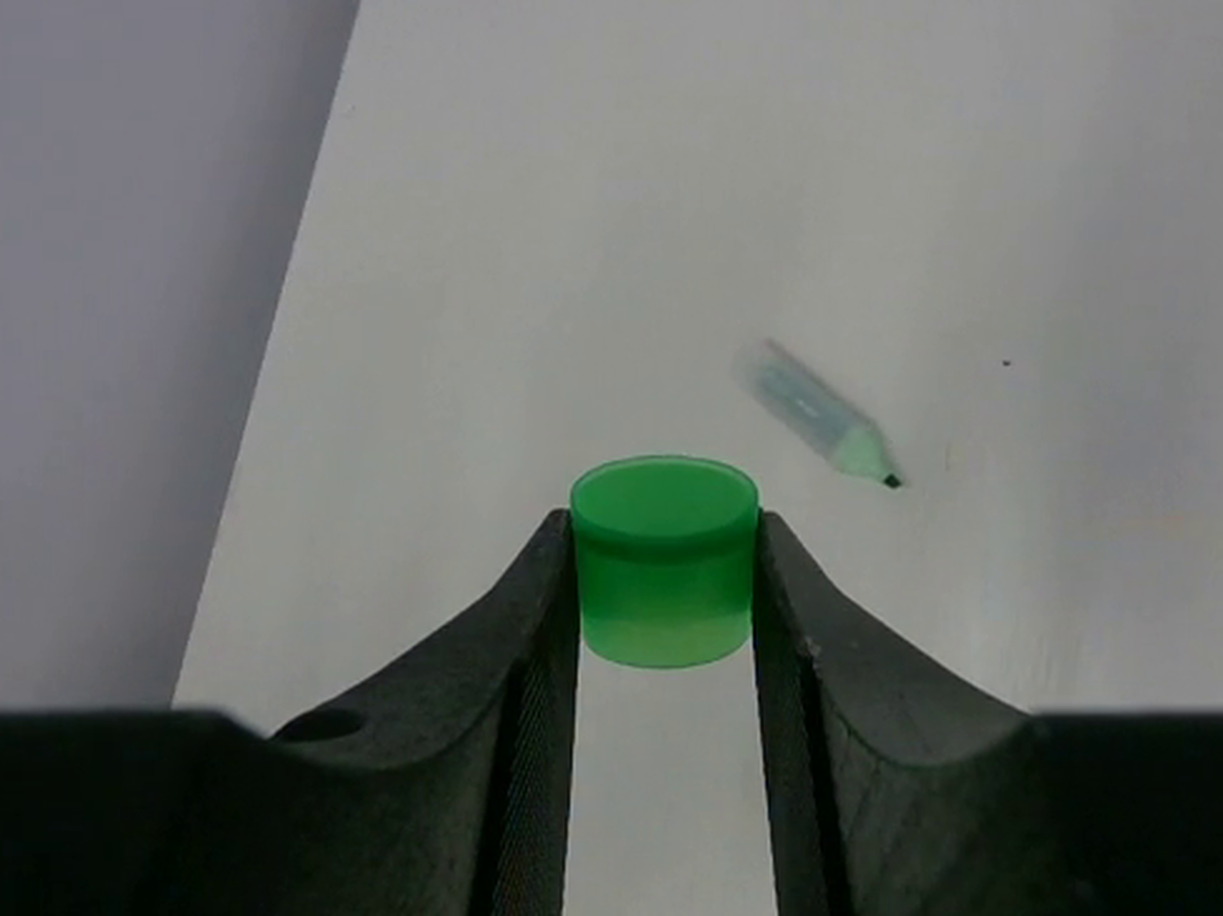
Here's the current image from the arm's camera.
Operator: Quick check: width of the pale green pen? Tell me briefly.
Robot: Approximately 2.7 cm.
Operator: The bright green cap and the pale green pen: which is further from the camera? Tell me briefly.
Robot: the pale green pen
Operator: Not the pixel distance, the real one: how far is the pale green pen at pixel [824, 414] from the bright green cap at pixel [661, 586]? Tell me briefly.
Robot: Roughly 31.3 cm in a straight line.
